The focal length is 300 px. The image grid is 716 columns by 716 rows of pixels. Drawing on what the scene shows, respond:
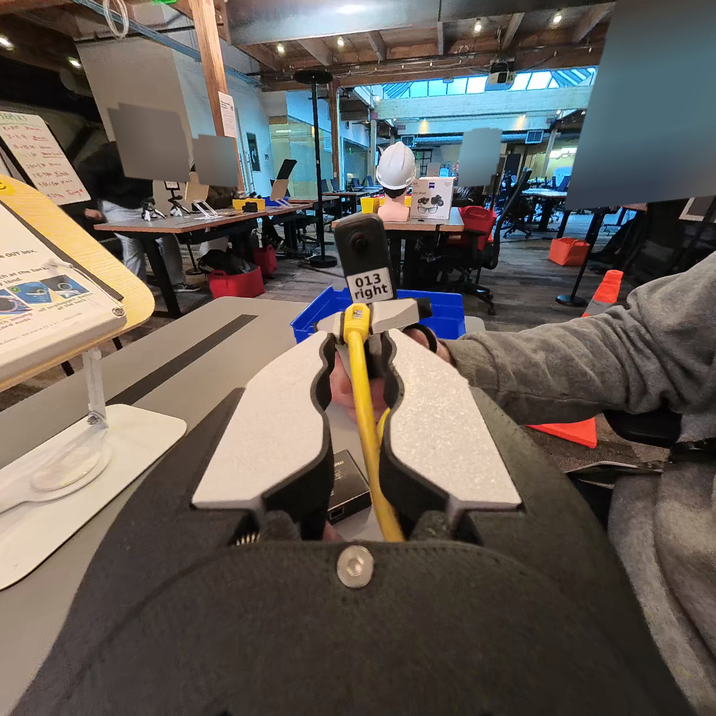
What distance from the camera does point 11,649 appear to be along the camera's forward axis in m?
0.230

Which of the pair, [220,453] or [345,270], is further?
[345,270]

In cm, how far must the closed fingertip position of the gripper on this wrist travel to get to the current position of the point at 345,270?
15.6

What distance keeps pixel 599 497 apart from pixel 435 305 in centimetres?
40.5

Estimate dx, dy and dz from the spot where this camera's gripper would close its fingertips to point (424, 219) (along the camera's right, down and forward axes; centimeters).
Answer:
(41.0, -84.9, 172.0)

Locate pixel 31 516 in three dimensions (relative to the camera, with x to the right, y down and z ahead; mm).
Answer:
(-345, 167, 317)

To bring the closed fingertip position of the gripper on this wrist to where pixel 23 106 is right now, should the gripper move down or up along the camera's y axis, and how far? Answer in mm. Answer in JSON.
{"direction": "up", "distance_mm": 4169}

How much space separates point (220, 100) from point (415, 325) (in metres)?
4.923

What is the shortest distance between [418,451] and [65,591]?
0.376 meters

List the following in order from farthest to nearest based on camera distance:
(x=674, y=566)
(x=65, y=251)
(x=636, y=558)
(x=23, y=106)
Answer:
(x=23, y=106) > (x=65, y=251) > (x=636, y=558) > (x=674, y=566)

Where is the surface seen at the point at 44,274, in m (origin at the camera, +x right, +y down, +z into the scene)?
(-0.344, -0.092, 0.329)

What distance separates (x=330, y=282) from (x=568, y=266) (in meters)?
3.072

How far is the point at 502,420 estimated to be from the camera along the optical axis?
0.267 feet

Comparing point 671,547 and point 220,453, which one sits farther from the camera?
point 671,547

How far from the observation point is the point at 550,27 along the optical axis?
15.876 feet

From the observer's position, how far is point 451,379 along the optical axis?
3.79 inches

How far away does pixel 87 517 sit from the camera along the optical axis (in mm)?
316

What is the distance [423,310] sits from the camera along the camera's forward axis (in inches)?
8.30

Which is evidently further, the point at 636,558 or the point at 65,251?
the point at 65,251

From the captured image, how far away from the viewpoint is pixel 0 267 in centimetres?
30.6

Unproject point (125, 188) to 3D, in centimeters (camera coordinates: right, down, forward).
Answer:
(-179.0, -130.2, 231.3)

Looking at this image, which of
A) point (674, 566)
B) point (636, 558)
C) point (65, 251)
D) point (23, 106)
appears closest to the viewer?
point (674, 566)

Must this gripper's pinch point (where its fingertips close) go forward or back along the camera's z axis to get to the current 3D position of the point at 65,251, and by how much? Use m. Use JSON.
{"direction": "forward", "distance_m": 0.218}

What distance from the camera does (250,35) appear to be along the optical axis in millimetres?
3539

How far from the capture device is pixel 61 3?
11.900 ft

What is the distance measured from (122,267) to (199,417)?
22.9 cm

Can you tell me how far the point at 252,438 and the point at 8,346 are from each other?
1.144ft
